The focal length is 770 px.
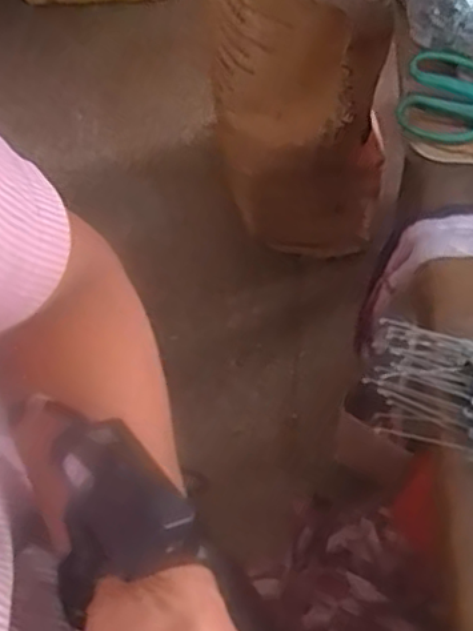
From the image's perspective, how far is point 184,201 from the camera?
1.488 metres

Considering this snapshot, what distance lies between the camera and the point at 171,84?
1787 millimetres

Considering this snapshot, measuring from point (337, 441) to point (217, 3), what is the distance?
2.267 feet

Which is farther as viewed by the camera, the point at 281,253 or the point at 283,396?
the point at 281,253

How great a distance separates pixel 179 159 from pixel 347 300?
45.1cm

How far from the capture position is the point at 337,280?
137.5 centimetres

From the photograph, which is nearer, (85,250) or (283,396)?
(85,250)

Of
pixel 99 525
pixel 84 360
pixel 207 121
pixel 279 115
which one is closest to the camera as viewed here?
pixel 99 525

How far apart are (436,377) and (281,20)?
775mm

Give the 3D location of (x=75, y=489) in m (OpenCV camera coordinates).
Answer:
(-0.065, 0.070, 0.317)

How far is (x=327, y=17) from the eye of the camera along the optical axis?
106.6 cm

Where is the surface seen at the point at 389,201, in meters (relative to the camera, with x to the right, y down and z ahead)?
(0.286, -0.212, 1.431)

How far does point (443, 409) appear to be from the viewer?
1.605ft

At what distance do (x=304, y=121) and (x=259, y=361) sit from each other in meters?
0.399

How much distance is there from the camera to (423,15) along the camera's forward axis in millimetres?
680

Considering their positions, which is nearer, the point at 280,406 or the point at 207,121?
the point at 280,406

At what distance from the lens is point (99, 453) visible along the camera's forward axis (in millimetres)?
320

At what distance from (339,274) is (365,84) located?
381 millimetres

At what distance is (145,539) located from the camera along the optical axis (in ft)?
0.959

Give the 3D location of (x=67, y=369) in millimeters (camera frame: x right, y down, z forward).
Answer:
(-81, 26, 379)

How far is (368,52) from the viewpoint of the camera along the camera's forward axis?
3.478 ft

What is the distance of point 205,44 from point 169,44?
0.342 feet

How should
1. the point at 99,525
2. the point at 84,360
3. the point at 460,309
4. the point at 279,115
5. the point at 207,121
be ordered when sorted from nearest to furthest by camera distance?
1. the point at 99,525
2. the point at 84,360
3. the point at 460,309
4. the point at 279,115
5. the point at 207,121
